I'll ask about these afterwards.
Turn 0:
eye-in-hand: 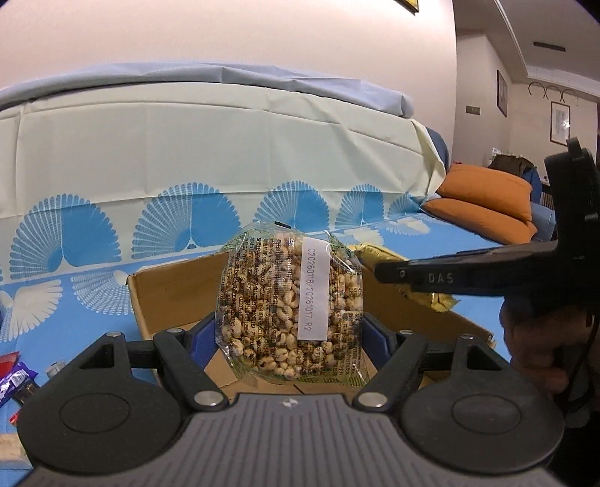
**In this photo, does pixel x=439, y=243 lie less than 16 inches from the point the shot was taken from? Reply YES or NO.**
NO

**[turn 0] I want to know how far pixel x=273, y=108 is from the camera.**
About 27.2 inches.

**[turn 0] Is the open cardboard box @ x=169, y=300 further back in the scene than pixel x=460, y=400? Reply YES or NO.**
YES

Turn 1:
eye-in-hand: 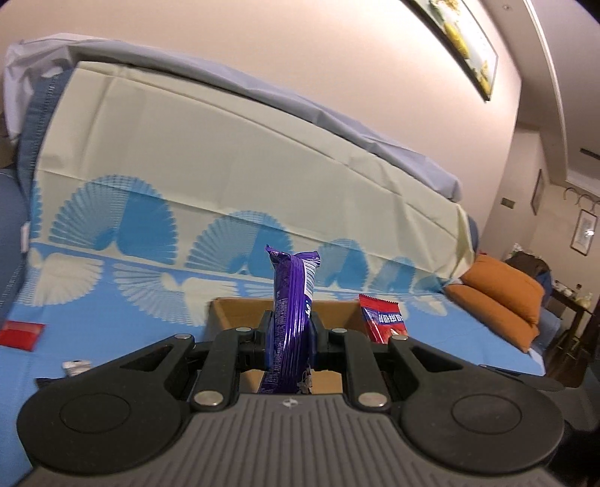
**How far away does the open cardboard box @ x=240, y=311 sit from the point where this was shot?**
14.3 inches or so.

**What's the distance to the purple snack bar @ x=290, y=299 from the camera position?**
It's 5.6 inches away.

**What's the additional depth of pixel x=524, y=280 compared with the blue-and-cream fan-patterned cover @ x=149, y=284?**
Pixel x=524, y=280 is farther by 22.4 inches.

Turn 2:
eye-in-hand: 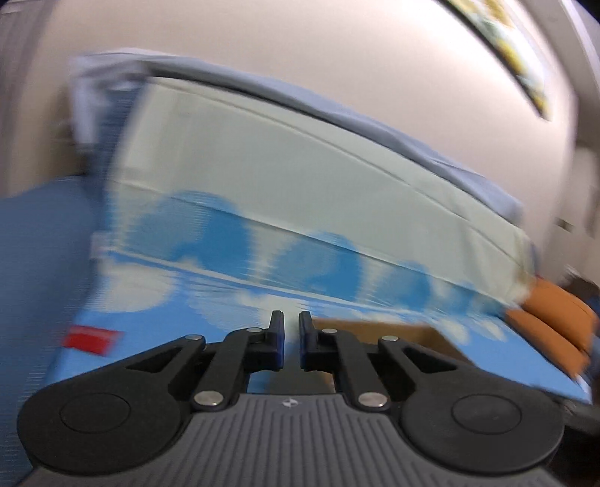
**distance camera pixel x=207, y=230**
Maybe 21.5 inches.

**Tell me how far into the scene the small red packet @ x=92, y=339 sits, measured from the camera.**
12.2 inches or so.

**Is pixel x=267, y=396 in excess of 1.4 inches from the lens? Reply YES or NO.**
YES

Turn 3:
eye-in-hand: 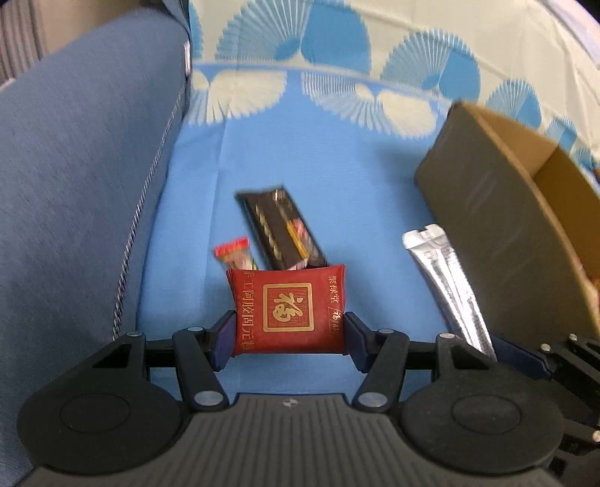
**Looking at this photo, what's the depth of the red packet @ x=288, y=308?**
Roughly 5.7 inches.

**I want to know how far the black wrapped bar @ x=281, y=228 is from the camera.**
Roughly 9.9 inches.

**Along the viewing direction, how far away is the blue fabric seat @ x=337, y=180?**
Roughly 12.7 inches from the viewpoint.

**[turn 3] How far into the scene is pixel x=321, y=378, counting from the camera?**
Its depth is about 7.8 inches.

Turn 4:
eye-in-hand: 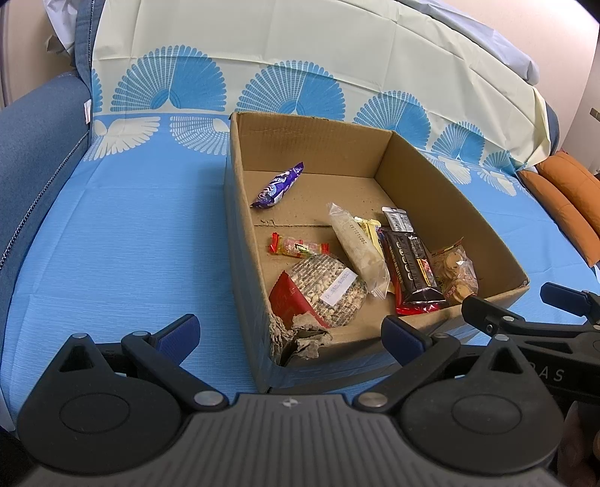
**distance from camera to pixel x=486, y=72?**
Around 25.0 inches.

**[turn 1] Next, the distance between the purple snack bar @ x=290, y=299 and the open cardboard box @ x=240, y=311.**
It comes to 9.4 inches.

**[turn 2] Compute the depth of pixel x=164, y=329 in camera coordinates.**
About 16.4 inches.

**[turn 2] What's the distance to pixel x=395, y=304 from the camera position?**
Maybe 30.5 inches.

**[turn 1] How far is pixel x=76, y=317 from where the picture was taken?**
13.3 inches, roughly.

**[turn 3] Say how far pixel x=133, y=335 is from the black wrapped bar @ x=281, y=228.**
7.1 inches or so.

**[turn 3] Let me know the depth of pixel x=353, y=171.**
13.2 inches or so.

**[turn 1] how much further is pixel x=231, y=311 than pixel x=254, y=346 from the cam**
It's 10.1 inches deeper.

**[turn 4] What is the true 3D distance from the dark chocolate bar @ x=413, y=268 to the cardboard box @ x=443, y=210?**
4.7 inches or so.

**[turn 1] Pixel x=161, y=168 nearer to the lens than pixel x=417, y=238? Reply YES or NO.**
YES

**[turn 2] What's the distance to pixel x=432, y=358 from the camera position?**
Around 3.1 inches.

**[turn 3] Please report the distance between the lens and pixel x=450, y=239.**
Estimated at 11.2 inches.

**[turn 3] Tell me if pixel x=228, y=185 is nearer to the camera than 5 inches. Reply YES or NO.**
NO

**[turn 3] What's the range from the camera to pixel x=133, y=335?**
Roughly 3.4 inches.

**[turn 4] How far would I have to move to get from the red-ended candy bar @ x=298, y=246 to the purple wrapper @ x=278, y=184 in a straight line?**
Estimated: 4.1 inches.

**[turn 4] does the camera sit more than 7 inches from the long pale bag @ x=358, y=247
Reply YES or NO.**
YES

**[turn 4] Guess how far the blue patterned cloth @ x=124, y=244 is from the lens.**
Approximately 12.6 inches.

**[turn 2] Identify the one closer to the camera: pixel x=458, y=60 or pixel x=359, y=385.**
Pixel x=359, y=385 is closer.

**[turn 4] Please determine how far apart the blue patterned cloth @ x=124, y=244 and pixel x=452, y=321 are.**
Somewhere around 14.7 inches.

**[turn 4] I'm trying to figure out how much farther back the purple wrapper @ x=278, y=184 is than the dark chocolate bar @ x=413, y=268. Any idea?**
Depth difference is 3.1 inches.

